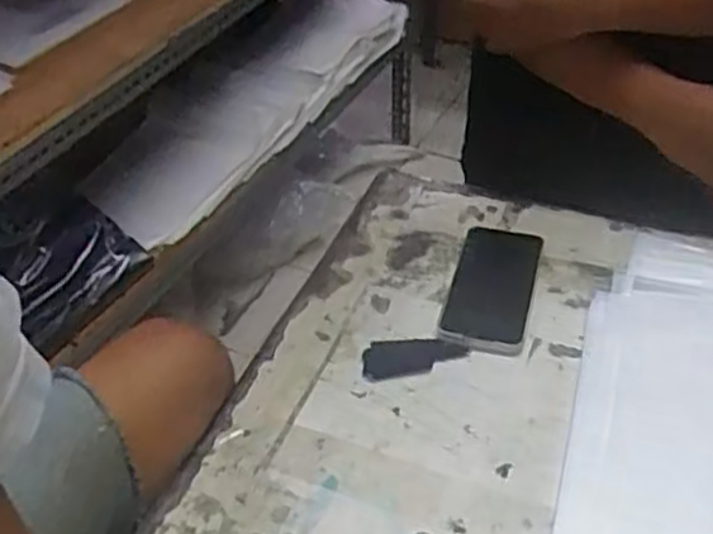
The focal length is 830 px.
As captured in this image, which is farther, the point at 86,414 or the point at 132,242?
the point at 132,242

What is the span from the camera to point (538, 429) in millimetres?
673

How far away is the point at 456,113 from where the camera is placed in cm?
259.1

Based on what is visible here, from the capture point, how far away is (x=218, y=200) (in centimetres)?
150.4

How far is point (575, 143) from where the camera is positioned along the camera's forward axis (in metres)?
0.919

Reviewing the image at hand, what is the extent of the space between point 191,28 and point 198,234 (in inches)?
14.37

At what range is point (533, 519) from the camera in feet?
2.010

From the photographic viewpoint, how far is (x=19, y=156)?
113.9 cm

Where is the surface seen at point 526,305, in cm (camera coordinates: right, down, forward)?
(16.0, 3.7, 78.3)

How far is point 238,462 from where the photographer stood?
0.661 m

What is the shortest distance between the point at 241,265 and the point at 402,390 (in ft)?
3.902

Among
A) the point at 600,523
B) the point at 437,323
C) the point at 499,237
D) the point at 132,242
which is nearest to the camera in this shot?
the point at 600,523

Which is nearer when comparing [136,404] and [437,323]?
[136,404]

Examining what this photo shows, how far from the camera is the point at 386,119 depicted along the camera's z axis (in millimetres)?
2332

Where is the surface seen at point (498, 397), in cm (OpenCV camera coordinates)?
(11.9, 11.0, 69.8)

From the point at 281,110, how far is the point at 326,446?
1071 millimetres

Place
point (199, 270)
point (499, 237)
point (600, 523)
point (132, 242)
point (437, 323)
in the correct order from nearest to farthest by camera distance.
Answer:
point (600, 523) → point (437, 323) → point (499, 237) → point (132, 242) → point (199, 270)

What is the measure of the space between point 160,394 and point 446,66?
2089mm

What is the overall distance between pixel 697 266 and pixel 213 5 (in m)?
0.853

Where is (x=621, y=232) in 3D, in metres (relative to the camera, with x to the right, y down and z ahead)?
(0.268, -0.035, 0.837)

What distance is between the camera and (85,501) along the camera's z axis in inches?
24.07

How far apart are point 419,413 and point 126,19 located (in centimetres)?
88.3

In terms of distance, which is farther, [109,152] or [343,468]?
[109,152]
